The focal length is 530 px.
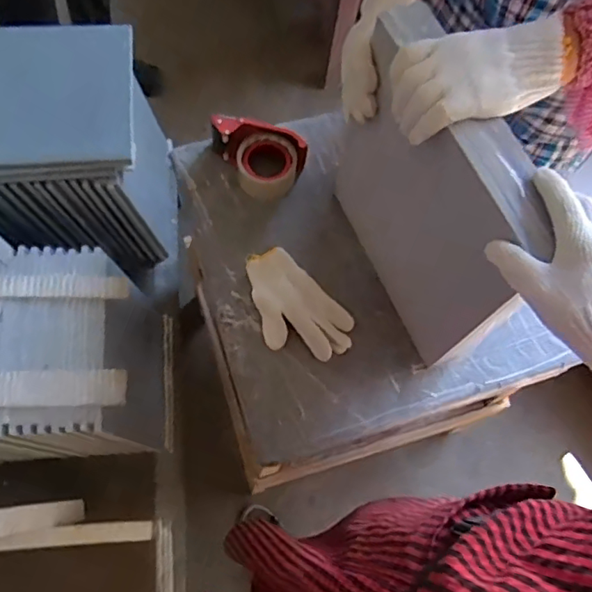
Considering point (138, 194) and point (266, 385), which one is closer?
point (266, 385)

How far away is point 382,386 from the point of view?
708mm

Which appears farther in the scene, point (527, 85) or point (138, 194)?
point (138, 194)

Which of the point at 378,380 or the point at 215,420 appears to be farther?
the point at 215,420

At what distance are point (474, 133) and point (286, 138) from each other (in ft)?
1.160

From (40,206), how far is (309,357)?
25.07 inches

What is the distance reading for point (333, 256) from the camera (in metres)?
0.776

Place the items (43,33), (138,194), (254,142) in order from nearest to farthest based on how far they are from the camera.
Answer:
1. (254,142)
2. (43,33)
3. (138,194)

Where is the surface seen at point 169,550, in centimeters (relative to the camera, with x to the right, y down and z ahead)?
(-24.5, 49.5, 98.3)

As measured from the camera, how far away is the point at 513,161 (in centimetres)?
48.4

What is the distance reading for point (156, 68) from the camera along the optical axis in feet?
5.440

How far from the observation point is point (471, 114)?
19.55 inches

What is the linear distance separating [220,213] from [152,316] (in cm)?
42.2

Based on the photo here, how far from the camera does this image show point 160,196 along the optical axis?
48.94 inches

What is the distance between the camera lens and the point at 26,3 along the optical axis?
4.076ft

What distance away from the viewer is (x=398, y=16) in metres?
0.539

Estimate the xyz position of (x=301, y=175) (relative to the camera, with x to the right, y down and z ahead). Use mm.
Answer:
(8, -180, 824)

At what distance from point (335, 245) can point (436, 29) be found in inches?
12.19

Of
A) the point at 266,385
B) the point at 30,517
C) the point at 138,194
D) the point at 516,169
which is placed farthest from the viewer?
the point at 138,194

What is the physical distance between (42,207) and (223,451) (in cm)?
71.8

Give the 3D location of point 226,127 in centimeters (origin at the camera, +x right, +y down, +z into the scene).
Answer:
(-10.1, -24.0, 78.8)

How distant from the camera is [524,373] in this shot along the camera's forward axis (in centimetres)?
72.8

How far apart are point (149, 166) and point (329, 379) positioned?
0.752 m
